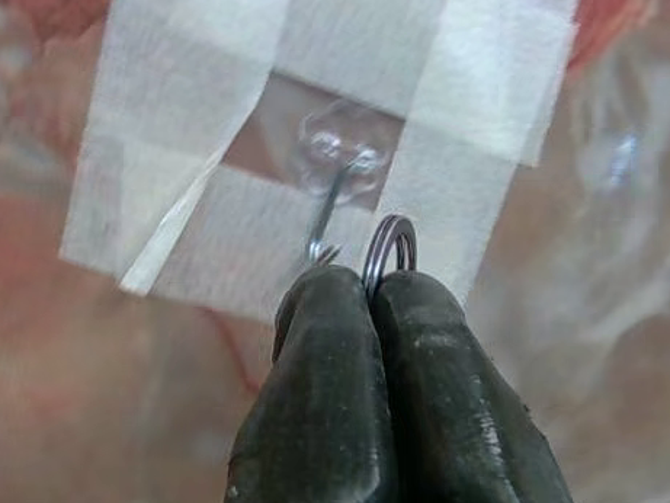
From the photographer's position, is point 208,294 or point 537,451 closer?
point 537,451

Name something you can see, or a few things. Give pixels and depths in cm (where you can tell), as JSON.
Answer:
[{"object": "key ring", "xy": [385, 246]}, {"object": "taped hook", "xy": [333, 204], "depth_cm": 14.3}]

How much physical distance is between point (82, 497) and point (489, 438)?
0.129 metres

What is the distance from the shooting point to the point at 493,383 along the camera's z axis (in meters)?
0.066

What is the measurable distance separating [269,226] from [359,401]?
0.276ft

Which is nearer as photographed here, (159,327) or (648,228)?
(159,327)

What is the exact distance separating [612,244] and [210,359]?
4.63 inches

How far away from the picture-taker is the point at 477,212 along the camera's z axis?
6.11 inches

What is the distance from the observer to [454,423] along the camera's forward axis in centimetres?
6.1

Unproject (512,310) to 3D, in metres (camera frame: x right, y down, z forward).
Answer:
(0.050, 0.017, 0.168)

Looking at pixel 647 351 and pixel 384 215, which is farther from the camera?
pixel 647 351

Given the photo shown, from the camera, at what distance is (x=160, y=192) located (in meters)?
0.131

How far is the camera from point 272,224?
140 millimetres

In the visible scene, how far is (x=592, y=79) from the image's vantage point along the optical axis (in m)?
0.155

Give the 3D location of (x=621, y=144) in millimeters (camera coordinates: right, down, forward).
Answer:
(76, -28, 163)

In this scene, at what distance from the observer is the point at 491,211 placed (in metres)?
0.156

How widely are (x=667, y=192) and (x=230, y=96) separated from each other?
12.7 cm

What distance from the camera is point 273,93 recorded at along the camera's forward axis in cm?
13.2
